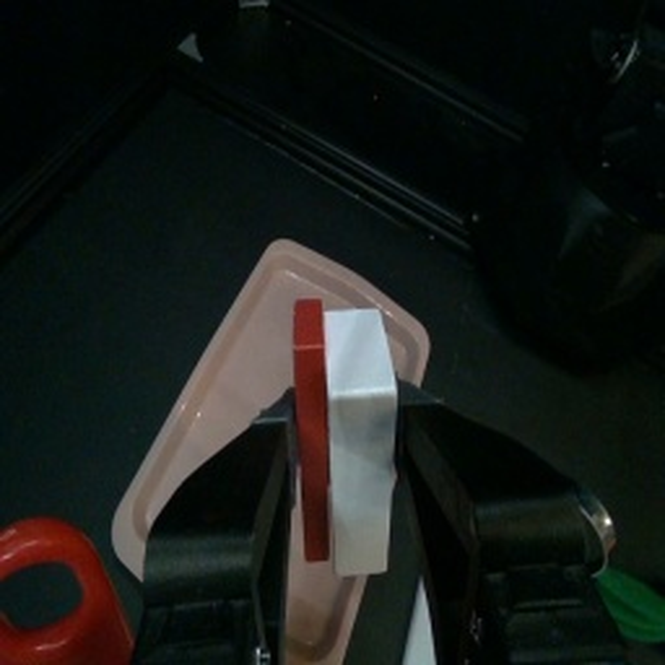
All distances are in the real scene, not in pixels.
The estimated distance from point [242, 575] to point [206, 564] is 0.6 centimetres.
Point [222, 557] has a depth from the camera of 7.0 centimetres.
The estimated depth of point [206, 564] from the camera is 7.0 centimetres.
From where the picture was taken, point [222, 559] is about 7.0 centimetres away.
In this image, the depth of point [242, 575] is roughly 6.9 centimetres.
